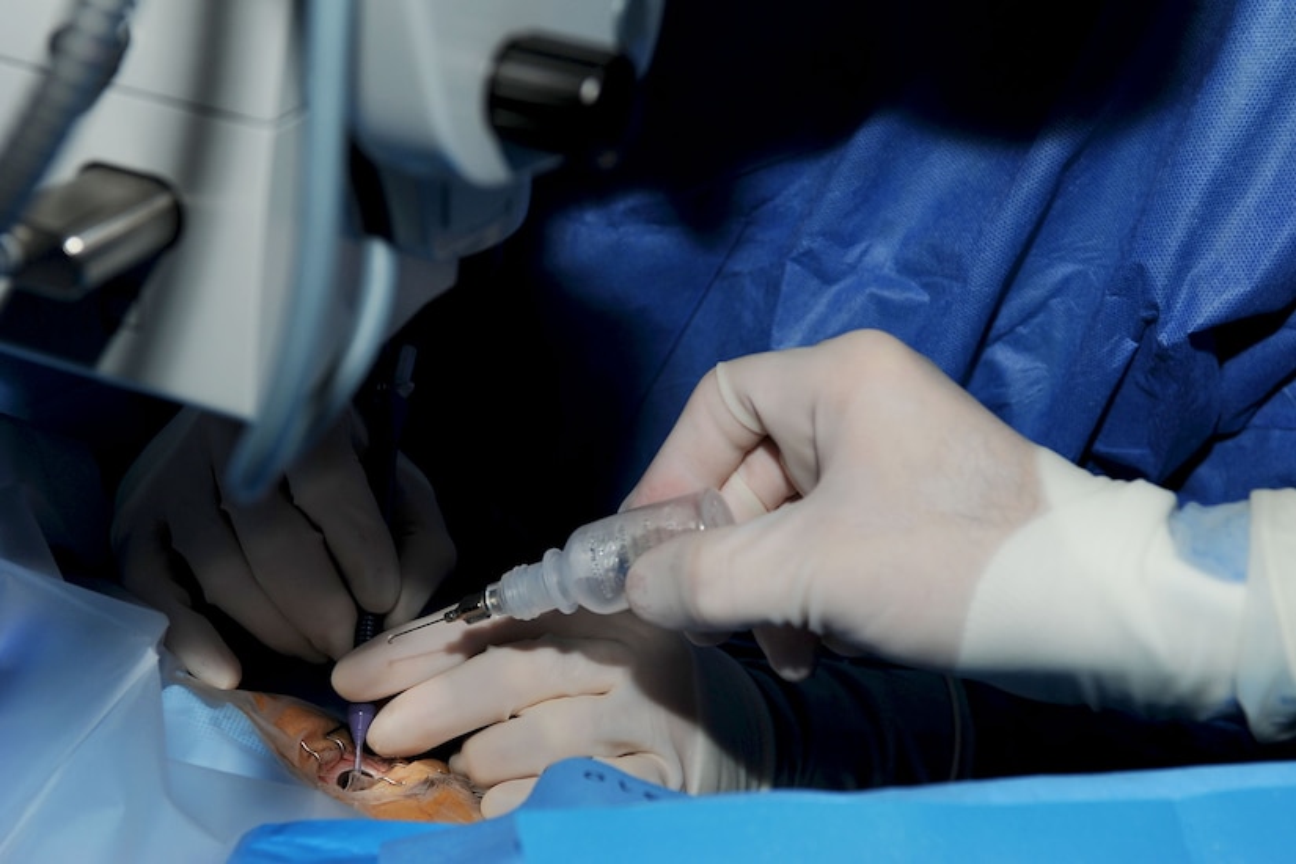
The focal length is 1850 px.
the syringe at x=588, y=564 vs the point at x=165, y=333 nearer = The point at x=165, y=333.
the white latex glove at x=563, y=701 camera depth = 71.2 cm.
the point at x=918, y=234 camera range = 75.3 cm.
the point at x=1175, y=120 depth from viewpoint = 70.9 cm.
the point at x=362, y=677 distance from lens = 70.8 cm.
the point at x=918, y=234 distance from the syringe at x=588, y=564 = 20.9 cm.
real distance the white latex glove at x=563, y=701 to the point at x=1175, y=120 = 32.4 cm.
